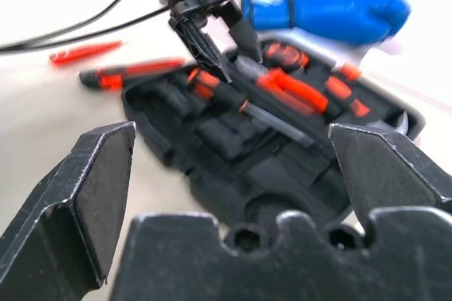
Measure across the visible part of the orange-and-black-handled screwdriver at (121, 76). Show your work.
Physical span ≈ 10.8 cm
Edge pixels: (81, 82), (174, 69)
Span in the image = √((174 − 81)² + (82 − 69)²) = 94 px
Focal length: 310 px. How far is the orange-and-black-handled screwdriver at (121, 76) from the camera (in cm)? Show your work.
Distance from the camera = focal length × physical span / span in the image = 310 × 10.8 / 94 = 35.6 cm
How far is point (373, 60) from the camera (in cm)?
45.6
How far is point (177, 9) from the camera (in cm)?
28.2
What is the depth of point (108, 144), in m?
0.08
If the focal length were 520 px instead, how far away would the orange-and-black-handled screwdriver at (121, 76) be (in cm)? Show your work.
Distance from the camera = focal length × physical span / span in the image = 520 × 10.8 / 94 = 59.7 cm
